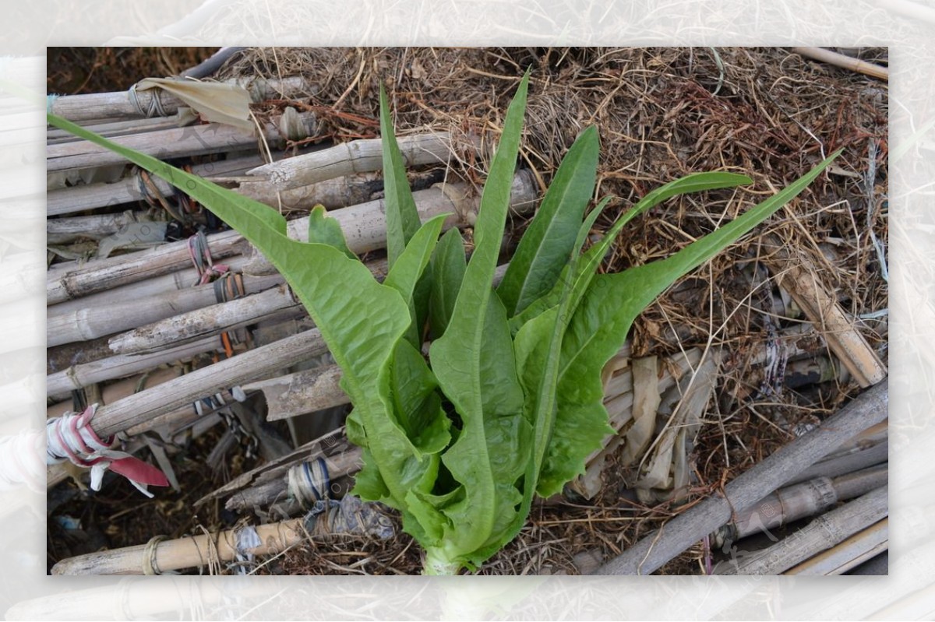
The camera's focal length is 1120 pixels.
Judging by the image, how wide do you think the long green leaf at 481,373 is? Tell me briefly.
About 5.4 centimetres, judging by the image.
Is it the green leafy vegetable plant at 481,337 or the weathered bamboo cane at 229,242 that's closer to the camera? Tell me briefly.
The green leafy vegetable plant, it seems.
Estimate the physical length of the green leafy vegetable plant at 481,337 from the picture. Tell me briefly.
48.6 centimetres or so.
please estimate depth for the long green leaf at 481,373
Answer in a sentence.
I'd say 68.9 centimetres.
